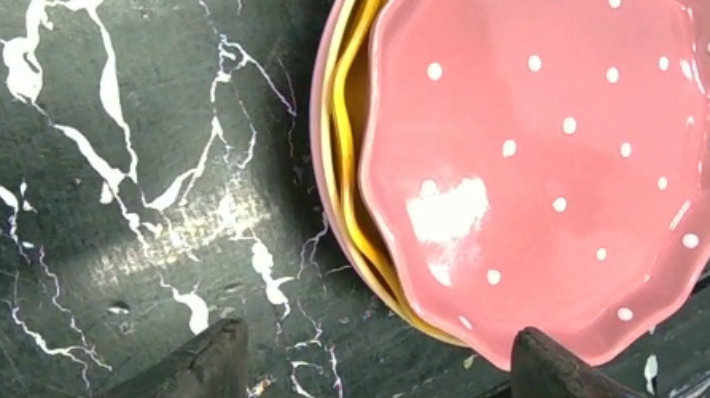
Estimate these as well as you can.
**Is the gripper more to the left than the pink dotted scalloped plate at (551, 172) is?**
yes

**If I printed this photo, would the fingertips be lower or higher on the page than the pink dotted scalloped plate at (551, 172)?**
lower

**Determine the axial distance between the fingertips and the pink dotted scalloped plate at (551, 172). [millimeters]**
126

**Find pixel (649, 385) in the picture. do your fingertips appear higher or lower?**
higher

